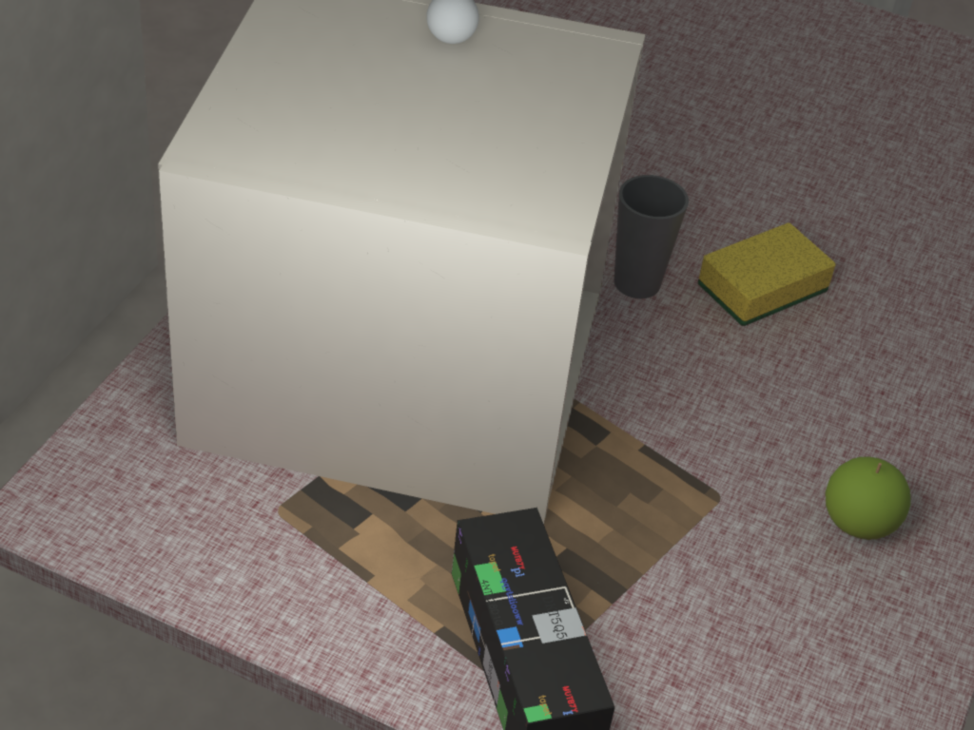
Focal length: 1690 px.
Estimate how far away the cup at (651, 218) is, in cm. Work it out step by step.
Actual size ≈ 11.7 cm
Opposite edges: (647, 296), (654, 175)
Apparent size = √((654 - 647)² + (296 - 175)²) = 121 px
Depth = focal length · actual size / apparent size = 1690 · 11.7 / 121 = 163.4 cm
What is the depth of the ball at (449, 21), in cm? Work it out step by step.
Actual size ≈ 4.1 cm
Opposite edges: (427, 21), (477, 21)
Apparent size = 477 - 427 = 50 px
Depth = focal length · actual size / apparent size = 1690 · 4.1 / 50 = 138.6 cm
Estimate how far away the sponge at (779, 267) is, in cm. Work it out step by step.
Actual size ≈ 11.7 cm
Opposite edges: (711, 296), (820, 250)
Apparent size = √((820 - 711)² + (296 - 250)²) = 118 px
Depth = focal length · actual size / apparent size = 1690 · 11.7 / 118 = 167.6 cm
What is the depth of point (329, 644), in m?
1.31
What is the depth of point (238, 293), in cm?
130.6
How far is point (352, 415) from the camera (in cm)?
137.3
